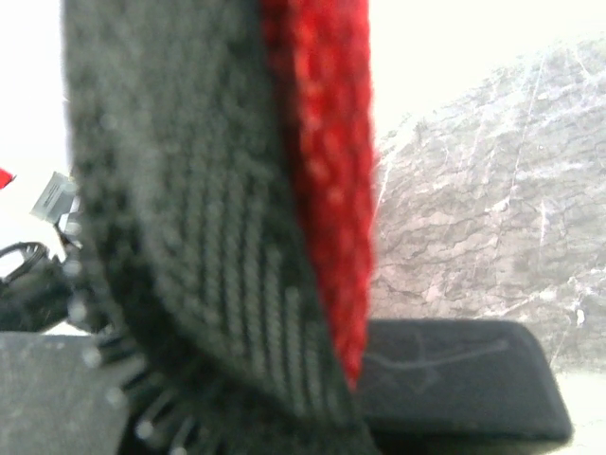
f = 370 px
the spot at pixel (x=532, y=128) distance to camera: 10.2 in
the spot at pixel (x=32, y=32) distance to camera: 25.6 in
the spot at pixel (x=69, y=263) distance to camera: 12.1 in
